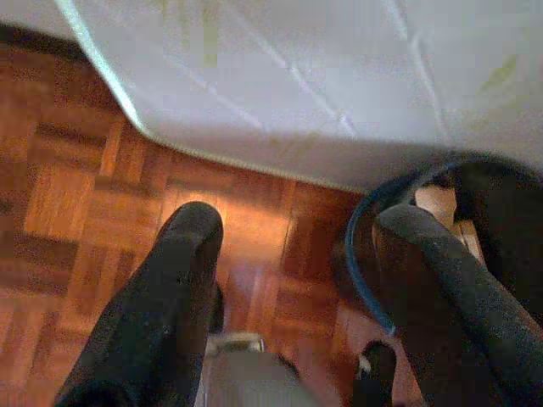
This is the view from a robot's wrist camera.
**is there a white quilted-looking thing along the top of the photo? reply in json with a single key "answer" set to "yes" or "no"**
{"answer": "yes"}

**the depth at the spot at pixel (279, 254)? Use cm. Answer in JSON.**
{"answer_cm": 66.4}

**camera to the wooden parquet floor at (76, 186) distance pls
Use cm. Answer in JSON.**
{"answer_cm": 61.5}

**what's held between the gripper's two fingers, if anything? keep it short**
nothing, the gap between them is empty

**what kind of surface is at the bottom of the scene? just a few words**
shiny reddish-brown wood parquet

